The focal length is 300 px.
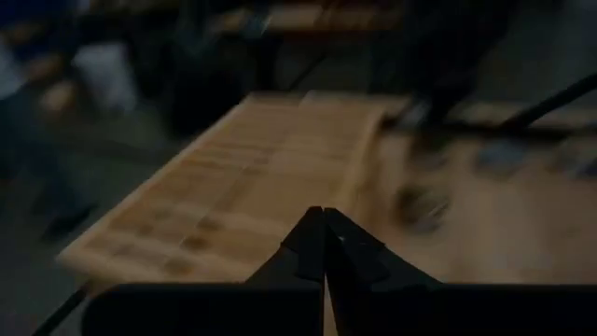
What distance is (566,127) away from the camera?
0.643m

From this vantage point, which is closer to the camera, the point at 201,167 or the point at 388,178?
the point at 201,167

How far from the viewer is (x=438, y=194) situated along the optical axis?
54.1cm

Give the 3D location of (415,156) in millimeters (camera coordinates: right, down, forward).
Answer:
(243, -31, 638)

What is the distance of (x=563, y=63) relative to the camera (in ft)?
8.699

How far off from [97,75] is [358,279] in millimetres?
3050

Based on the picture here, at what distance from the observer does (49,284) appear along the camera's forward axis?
1.354 m

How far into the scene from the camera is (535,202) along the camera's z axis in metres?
0.505

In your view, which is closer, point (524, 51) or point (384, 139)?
point (384, 139)

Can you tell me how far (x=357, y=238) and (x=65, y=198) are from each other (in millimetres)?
2017

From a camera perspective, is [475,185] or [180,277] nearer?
[180,277]

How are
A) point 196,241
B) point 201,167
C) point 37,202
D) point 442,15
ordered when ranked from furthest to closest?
point 37,202 → point 442,15 → point 201,167 → point 196,241

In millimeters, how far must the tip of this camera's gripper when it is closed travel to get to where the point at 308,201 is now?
199

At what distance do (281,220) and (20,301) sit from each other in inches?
64.61

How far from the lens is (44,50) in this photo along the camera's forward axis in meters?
2.847

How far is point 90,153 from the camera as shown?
2.145 metres

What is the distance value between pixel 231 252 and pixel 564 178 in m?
0.610

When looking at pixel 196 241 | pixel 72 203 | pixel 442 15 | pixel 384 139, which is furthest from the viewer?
pixel 72 203

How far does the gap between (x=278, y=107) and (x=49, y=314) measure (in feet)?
4.654

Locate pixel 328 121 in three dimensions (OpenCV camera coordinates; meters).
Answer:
(0.041, -0.072, 0.442)

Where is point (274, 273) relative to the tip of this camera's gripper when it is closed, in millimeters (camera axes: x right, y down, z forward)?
(-15, 2, -49)

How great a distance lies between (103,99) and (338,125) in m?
2.824

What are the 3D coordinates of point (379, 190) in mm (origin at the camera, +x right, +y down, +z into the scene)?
(146, 37, 561)

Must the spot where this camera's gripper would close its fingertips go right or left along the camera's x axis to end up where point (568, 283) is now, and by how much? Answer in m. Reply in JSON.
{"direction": "right", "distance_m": 0.337}

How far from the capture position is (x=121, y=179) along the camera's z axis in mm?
1851

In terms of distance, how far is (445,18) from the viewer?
0.541 meters

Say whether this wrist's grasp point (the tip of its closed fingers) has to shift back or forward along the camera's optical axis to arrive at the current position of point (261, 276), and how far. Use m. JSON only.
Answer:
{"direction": "back", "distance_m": 0.048}
